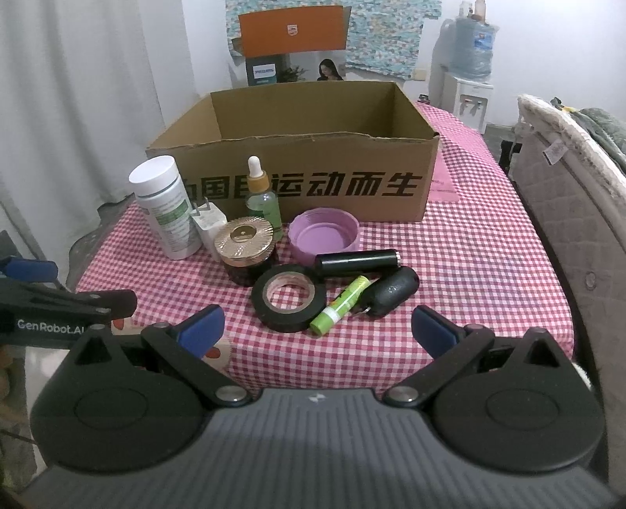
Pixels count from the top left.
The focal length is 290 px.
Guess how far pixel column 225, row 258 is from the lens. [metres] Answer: 0.255 metres from the camera.
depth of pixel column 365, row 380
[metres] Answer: Its depth is about 0.214 metres.
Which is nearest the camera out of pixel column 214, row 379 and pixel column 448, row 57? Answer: Pixel column 214, row 379 is closer.
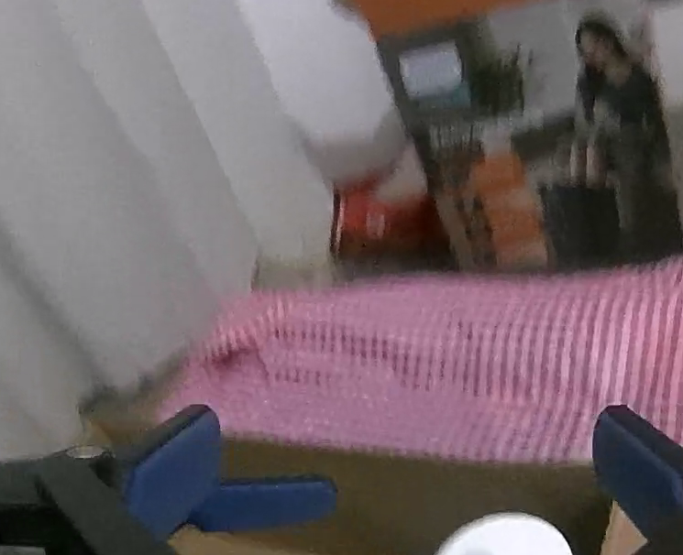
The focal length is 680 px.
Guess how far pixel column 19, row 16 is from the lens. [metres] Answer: 1.225 metres from the camera.
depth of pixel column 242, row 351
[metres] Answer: Its depth is about 0.580 metres.
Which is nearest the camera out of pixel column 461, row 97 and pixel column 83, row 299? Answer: Pixel column 461, row 97 is closer.
